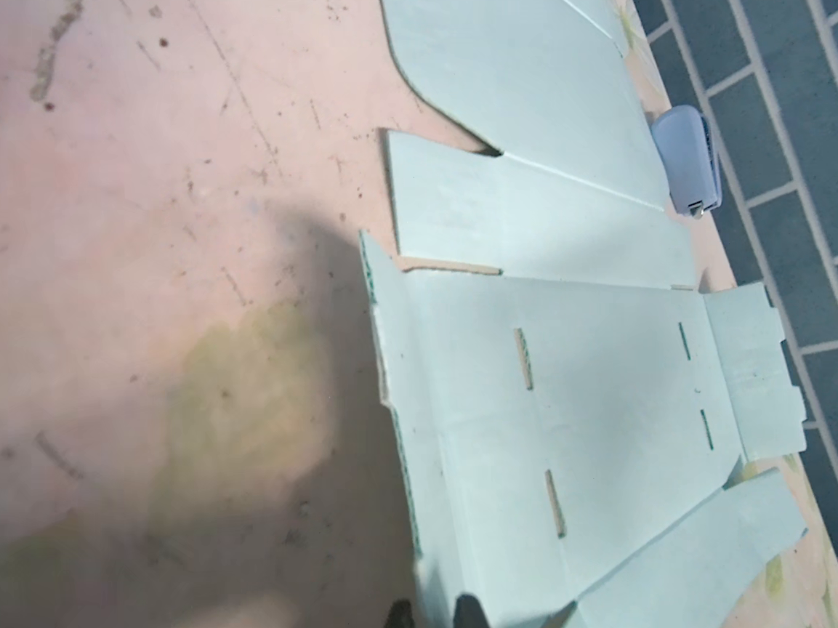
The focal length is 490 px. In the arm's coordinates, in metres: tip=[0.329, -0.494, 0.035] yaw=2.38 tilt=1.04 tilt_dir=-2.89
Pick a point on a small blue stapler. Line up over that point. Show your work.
Small blue stapler: pixel (688, 163)
Spot straight below the gripper: (361, 609)
Gap right in the picture ≈ 0.218 m
Gap up in the picture ≈ 0.215 m
Picture right, in the arm's axes = (cos(yaw), sin(yaw)) = (cos(2.38), sin(2.38)) = (-0.724, 0.690)
Picture up, in the arm's axes = (-sin(yaw), cos(yaw)) = (-0.690, -0.724)
Move = gap right × picture right + gap up × picture up = 0.218 × (-0.724, 0.690) + 0.215 × (-0.690, -0.724) = (-0.306, -0.005) m
Target = tip + move = (0.329, -0.494) + (-0.306, -0.005) = (0.023, -0.499) m
Length of the move = √((-0.306)² + (-0.005)²) = 0.306 m
Lined up before the move (within 0.02 m)? 0.306 ≥ 0.02, so no
